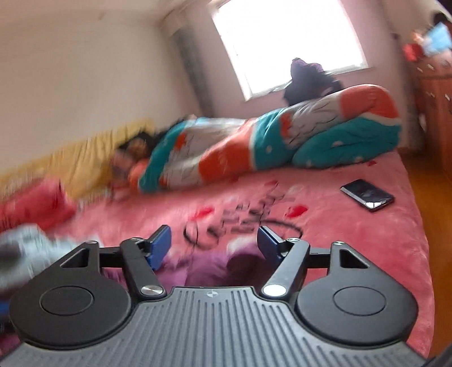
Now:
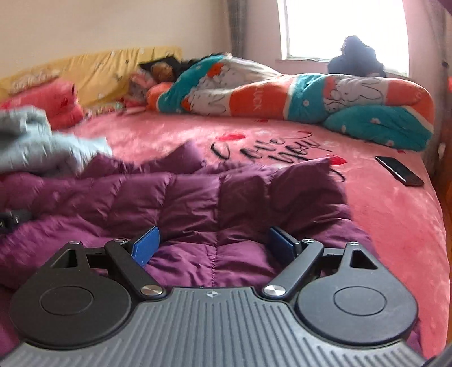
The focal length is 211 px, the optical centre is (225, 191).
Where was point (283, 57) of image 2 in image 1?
[247, 97]
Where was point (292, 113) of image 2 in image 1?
[259, 163]
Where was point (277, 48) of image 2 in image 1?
[239, 91]
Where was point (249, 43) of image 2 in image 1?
[213, 94]
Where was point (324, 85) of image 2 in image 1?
[280, 125]
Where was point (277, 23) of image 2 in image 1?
[231, 68]
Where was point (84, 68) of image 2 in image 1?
[66, 161]
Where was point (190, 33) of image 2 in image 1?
[154, 103]
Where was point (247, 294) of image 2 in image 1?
on the gripper
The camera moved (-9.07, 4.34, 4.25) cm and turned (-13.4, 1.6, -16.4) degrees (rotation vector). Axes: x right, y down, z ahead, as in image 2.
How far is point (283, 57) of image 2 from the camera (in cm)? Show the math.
Match in image 1: (247, 97)
Lens distortion: too large to triangulate
Depth by eye ≈ 183.5 cm
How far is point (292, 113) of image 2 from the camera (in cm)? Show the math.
Match in image 1: (259, 163)
Lens distortion: too large to triangulate
Depth by eye ≈ 71.9 cm
